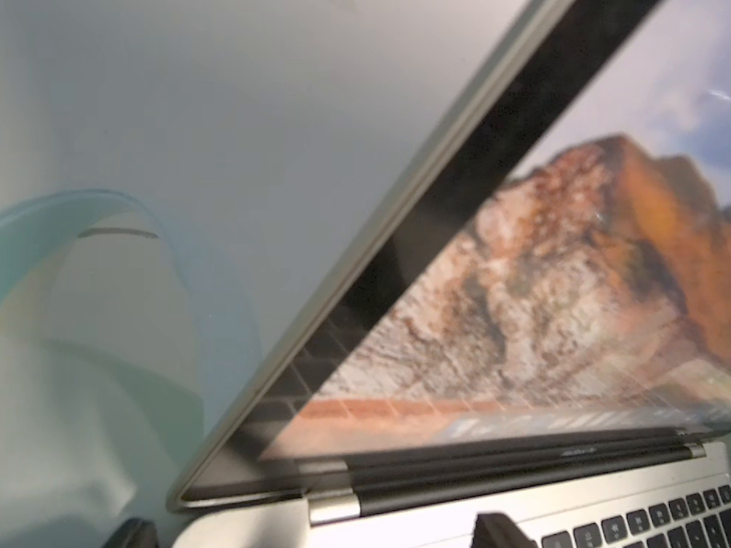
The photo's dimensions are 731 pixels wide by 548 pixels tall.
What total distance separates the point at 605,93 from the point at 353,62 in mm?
152

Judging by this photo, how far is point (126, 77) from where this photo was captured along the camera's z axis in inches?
4.89

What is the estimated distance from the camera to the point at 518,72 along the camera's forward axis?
49mm

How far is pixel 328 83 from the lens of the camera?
0.585 feet

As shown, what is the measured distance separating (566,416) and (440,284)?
0.093 meters

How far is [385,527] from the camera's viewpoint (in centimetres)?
12.3

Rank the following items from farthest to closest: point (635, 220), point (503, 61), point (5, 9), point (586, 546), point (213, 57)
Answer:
point (586, 546), point (213, 57), point (5, 9), point (635, 220), point (503, 61)

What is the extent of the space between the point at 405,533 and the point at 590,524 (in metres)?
0.086

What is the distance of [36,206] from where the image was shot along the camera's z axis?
100mm

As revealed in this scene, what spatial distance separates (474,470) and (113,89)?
142 millimetres

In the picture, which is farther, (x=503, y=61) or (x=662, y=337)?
(x=662, y=337)

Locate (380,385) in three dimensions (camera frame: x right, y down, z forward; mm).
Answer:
(2, 18, 87)

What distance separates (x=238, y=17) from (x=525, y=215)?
13.5cm

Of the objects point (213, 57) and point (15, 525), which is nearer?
point (15, 525)

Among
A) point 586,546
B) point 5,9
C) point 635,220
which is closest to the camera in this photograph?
point 635,220

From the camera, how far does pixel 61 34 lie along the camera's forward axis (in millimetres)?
116

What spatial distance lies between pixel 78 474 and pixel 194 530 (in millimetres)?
25

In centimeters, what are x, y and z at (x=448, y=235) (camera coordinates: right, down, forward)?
(1.0, -0.5, 6.3)

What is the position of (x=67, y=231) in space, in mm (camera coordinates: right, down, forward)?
(-67, -9, 103)

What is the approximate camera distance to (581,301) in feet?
0.297

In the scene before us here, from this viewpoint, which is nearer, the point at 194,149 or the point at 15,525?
the point at 15,525

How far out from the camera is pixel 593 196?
68 mm

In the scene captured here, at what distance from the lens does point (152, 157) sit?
0.122 metres
